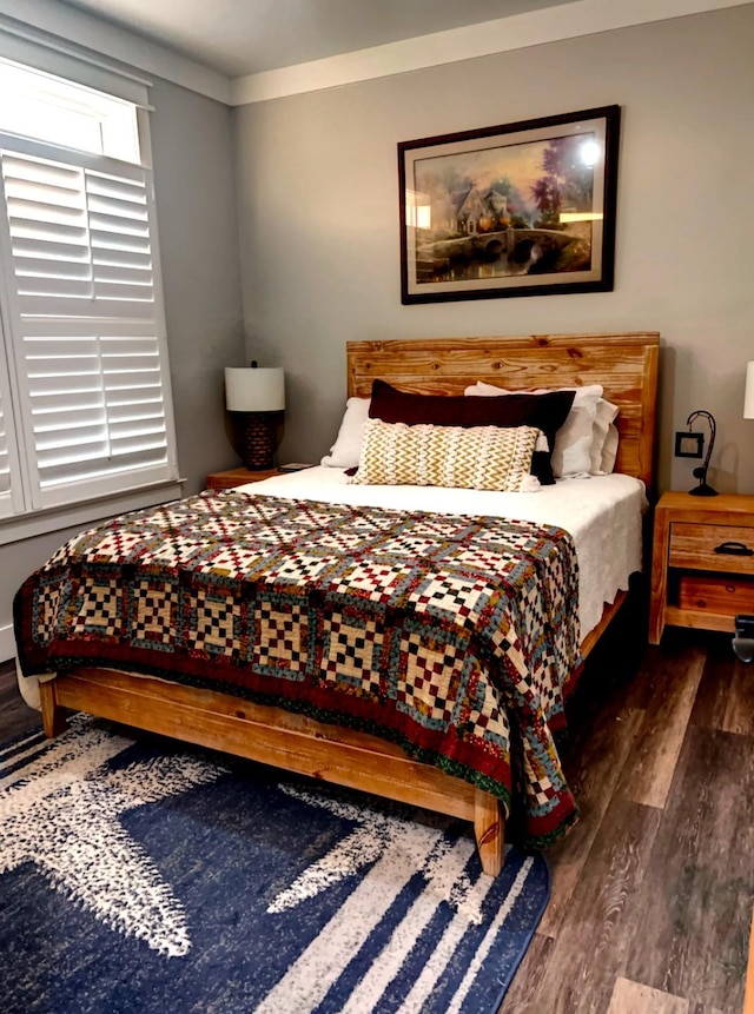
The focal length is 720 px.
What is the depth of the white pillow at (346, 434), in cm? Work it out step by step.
Endpoints: (353, 397), (338, 468)
True span ≈ 36.6 cm
Span in pixels = √((353 − 338)² + (468 − 397)²) = 73 px
Distance from the camera = focal length × true span / span in pixels = 720 × 36.6 / 73 = 361.0 cm
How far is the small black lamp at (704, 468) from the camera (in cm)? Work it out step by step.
Endpoints: (701, 409), (703, 497)
True span ≈ 39.1 cm
Span in pixels = √((703 − 701)² + (497 − 409)²) = 88 px
Distance from the camera = focal length × true span / span in pixels = 720 × 39.1 / 88 = 319.9 cm
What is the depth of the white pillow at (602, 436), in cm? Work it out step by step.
Endpoints: (608, 401), (600, 475)
True span ≈ 33.6 cm
Span in pixels = √((608 − 600)² + (475 − 401)²) = 74 px
Distance from the camera = focal length × true span / span in pixels = 720 × 33.6 / 74 = 326.9 cm
